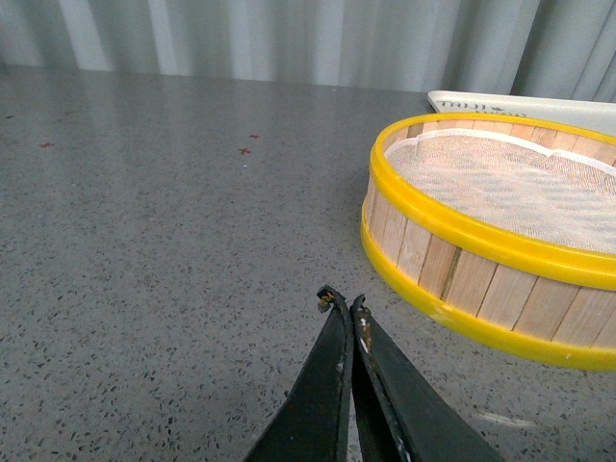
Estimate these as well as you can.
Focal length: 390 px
the spot at pixel (x=399, y=169) depth from viewpoint:
30 cm
the spot at pixel (x=89, y=379) vs the spot at pixel (x=543, y=144) closest:
The spot at pixel (x=89, y=379)
camera range to the spot at pixel (x=45, y=192):
32 cm
deeper object, the spot at pixel (x=101, y=126) vs the spot at pixel (x=219, y=98):
The spot at pixel (x=219, y=98)
